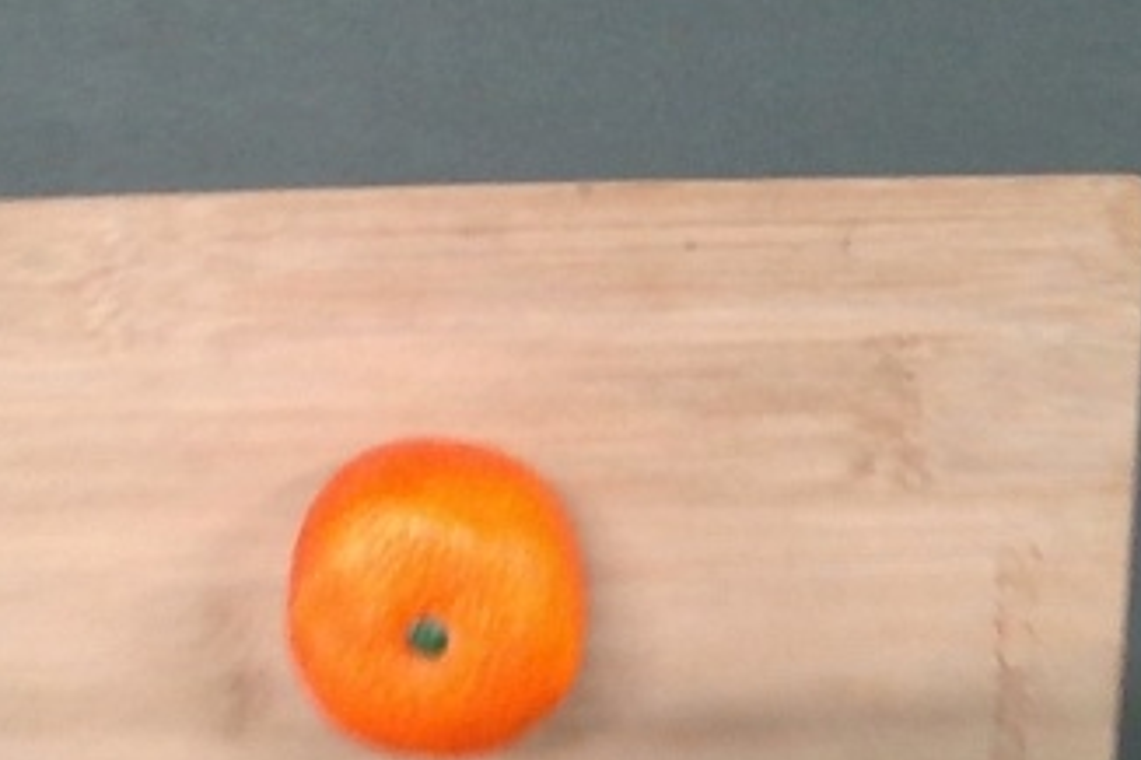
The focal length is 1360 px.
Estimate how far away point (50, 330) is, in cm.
31.7
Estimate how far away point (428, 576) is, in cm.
26.8
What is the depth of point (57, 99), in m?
0.32
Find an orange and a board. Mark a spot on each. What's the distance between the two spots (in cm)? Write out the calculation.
Orange: pixel (435, 600), depth ~ 26.8 cm
Board: pixel (8, 411), depth ~ 32.1 cm
Gap in the image plane ~ 11.0 cm
Depth gap = 32.1 - 26.8 = 5.3 cm
Straight-line distance = sqrt(gap in the image plane**2 + depth gap**2) = sqrt(11.0**2 + 5.3**2) = 12.2 cm
